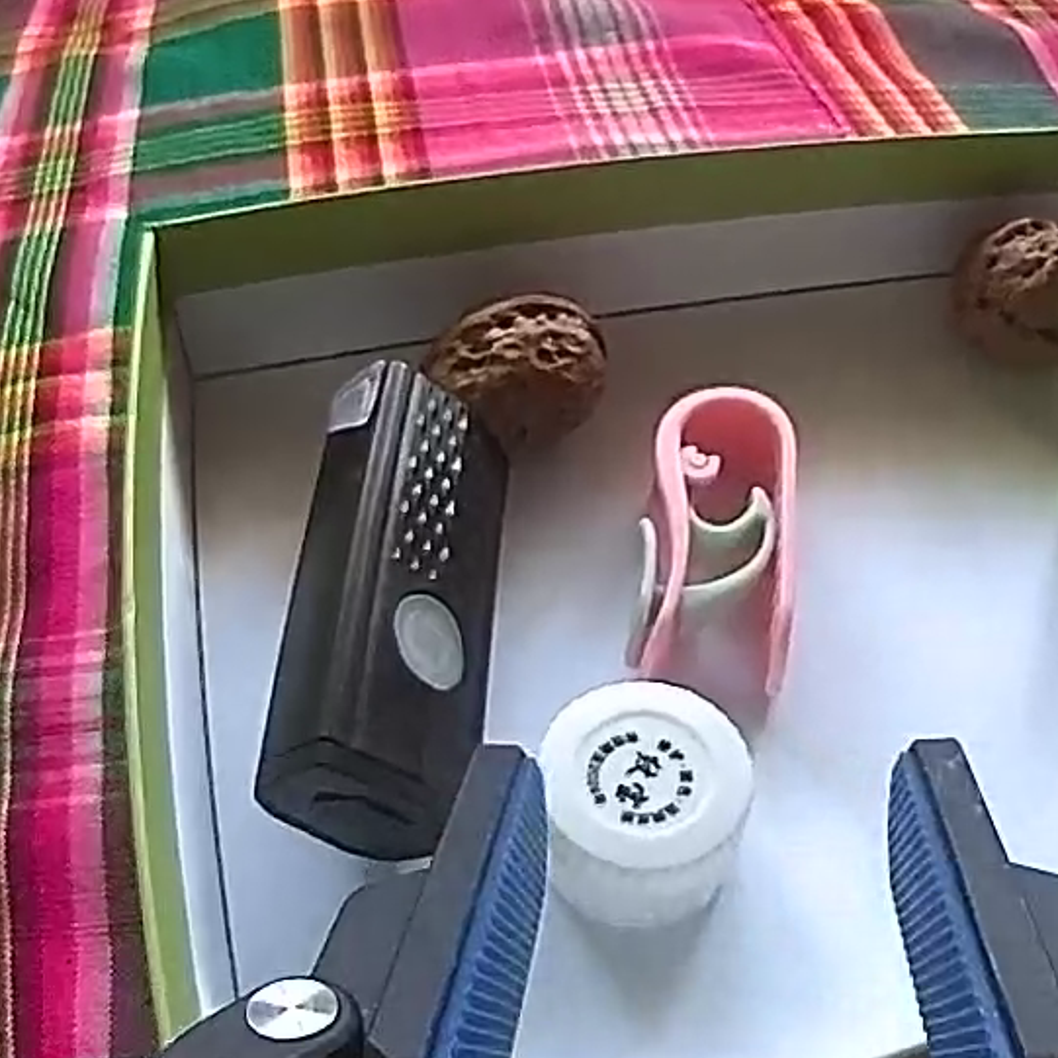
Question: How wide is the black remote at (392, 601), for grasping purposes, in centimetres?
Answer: 2.7

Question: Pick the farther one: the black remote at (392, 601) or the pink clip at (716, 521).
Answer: pink clip

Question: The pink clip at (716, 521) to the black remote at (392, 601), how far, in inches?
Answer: 2.1

